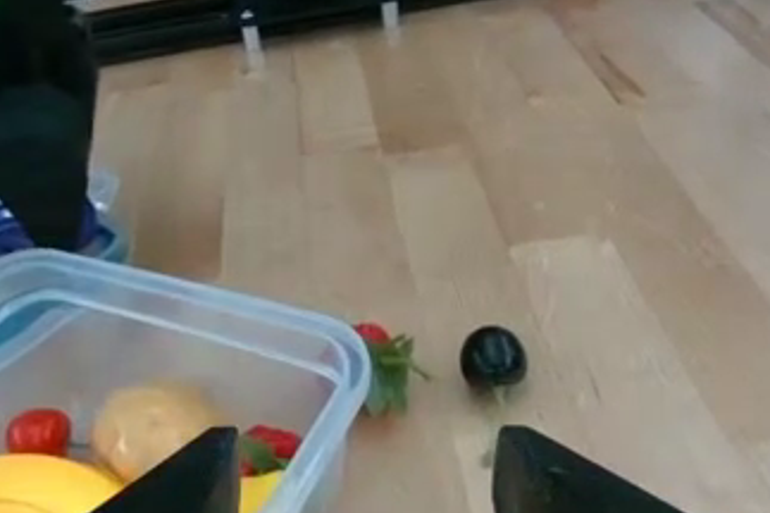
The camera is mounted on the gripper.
Along the approach vector, what's the offset from the TCP to the banana at pixel (x=5, y=499)? Reply in plain English. -> 12.9cm ahead.
How far into the scene is the strawberry at pixel (x=394, y=366), counting from the camera? Reply in plain English. -> About 29.4cm from the camera.
Find the gripper displacement, left-right and up-down in the camera view, that aligns it with the banana at pixel (x=5, y=499). Reply in plain English. -> 11.1cm to the left and 8.9cm down, then it's aligned.
What is the remaining forward travel for the fingers to reach the tupperware at pixel (x=65, y=328)? Reply in plain English. -> The tupperware at pixel (x=65, y=328) is 24.5cm ahead.
right shift needed to reach the tupperware at pixel (x=65, y=328)? True or false? -> false
Is my end effector aligned on the strawberry at pixel (x=394, y=366) inside 4cm? True or false? -> false
